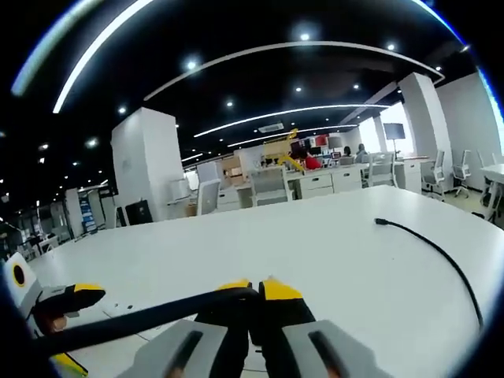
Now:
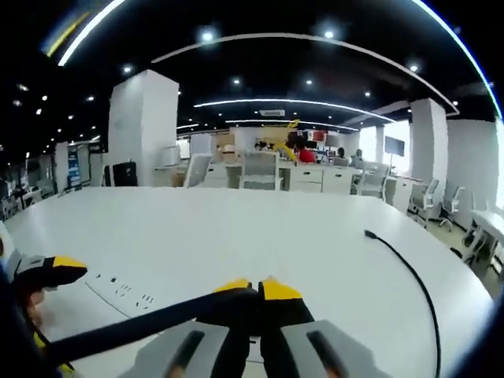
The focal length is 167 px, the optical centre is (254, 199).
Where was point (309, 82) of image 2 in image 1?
[298, 89]
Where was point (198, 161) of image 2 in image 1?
[207, 189]
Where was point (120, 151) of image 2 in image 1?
[130, 191]
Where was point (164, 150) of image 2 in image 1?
[173, 184]
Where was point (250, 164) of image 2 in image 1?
[259, 183]
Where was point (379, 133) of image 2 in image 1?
[377, 122]
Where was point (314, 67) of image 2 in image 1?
[299, 73]
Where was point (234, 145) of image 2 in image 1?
[240, 167]
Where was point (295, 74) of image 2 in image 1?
[284, 84]
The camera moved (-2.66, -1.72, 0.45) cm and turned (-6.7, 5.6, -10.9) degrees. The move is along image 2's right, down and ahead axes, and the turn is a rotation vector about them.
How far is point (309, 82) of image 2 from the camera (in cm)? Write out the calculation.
In image 1: (298, 89)
Lens distortion: too large to triangulate
Depth ≈ 302.7 cm
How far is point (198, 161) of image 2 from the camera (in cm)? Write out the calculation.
In image 1: (207, 189)
Lens distortion: small
Corrected for the turn = (207, 189) rotated by (6.7, -5.6, 10.9) degrees = (193, 158)
Disparity in x = 193 − 198 = -5 px, too small to triangulate
Depth ≈ 128.4 cm
